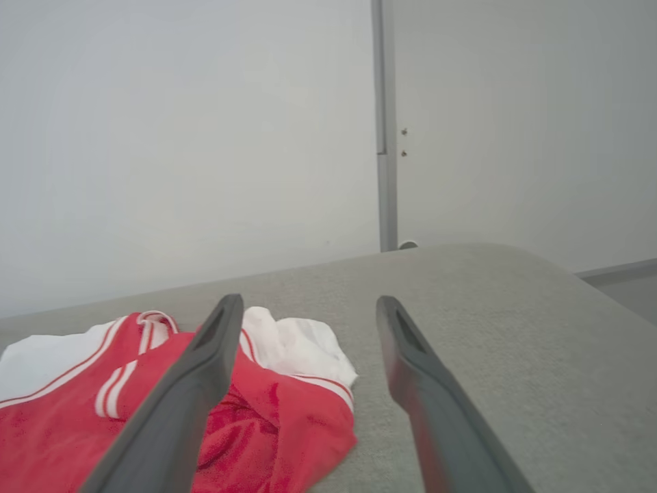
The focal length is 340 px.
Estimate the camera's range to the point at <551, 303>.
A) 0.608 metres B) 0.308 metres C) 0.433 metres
B
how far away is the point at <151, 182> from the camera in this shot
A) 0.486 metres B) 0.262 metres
A
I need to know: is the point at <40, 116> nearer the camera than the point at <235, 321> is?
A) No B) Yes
A
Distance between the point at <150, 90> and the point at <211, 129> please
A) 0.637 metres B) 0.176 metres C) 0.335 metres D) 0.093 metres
D
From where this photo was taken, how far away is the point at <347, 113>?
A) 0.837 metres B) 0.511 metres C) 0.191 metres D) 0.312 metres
B
